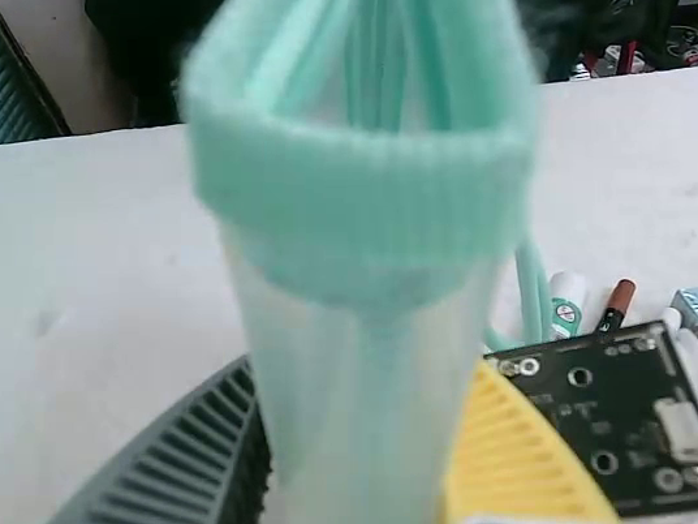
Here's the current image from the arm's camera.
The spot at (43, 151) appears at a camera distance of 44.3 centimetres.
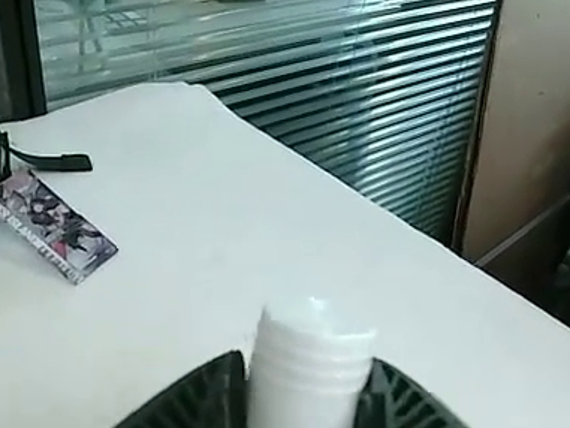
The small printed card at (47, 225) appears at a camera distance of 44.4 centimetres.
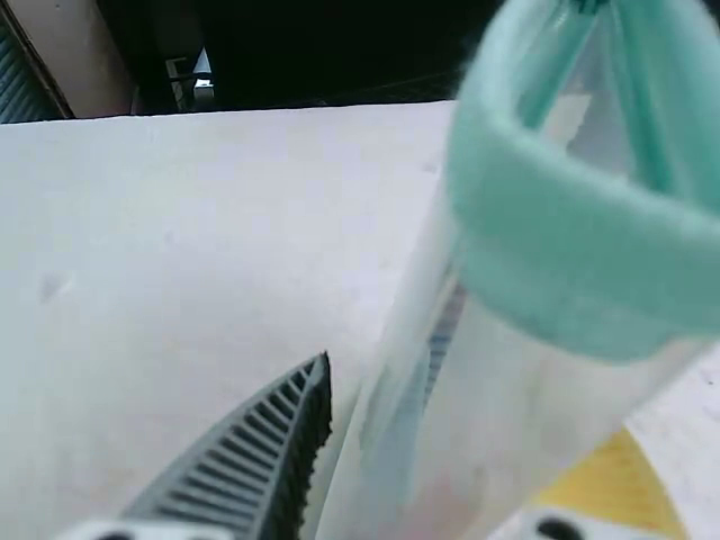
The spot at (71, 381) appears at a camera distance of 26.2 centimetres.
